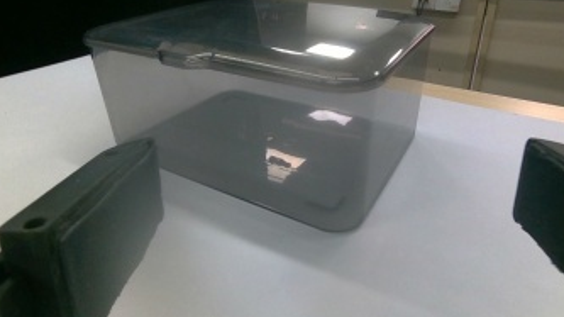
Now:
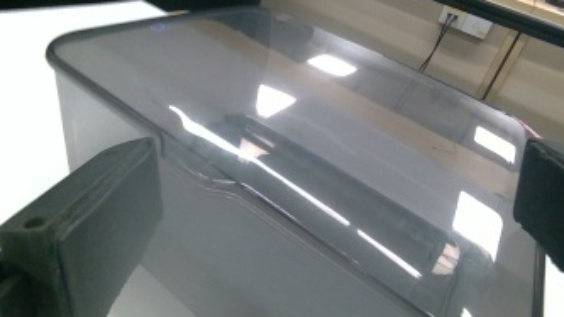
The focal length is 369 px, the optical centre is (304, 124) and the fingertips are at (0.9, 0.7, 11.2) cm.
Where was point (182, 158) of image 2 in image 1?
[172, 57]
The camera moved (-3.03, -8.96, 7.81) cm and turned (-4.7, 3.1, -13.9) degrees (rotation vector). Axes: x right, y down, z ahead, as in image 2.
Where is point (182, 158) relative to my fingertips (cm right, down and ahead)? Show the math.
In image 1: (172, 57)
Lens distortion: small
Corrected for the turn = (172, 57) rotated by (4.7, -3.1, 13.9) degrees = (171, -10)
Shift in y = -10 − 158 = -168 px
Pixels from centre = -10 − 124 = -134 px
Depth = (focal length × move down − pixels from centre × move ahead) / shift = (369 × (-8.96) − (-134) × 7.81) / (-168) = (-3306.24 − (-1046.54)) / (-168) = -2259.7 / (-168) = 13.5 cm
Right of the camera = (x − centre x) × depth / focal length = (182 − 304) × 13.5 / 369 = -4.5 cm
Down from the camera = (y − centre y) × depth / focal length = (158 − 124) × 13.5 / 369 = 1.2 cm
From the fingertips = (right, down, depth) − fingertips = (-4.5, 1.2, 13.5) − (0.9, 0.7, 11.2) = (-5.4, 0.5, 2.3) cm
Would closing now pinch that exact spot? no
